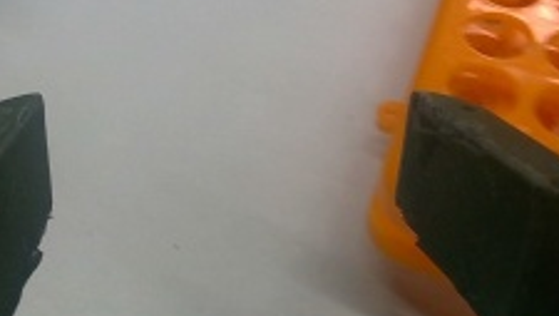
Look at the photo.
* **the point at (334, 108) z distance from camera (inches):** 8.5
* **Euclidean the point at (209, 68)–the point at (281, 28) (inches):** 1.5
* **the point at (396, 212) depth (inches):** 6.6
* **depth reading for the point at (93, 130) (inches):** 8.2
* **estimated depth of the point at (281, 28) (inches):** 9.5
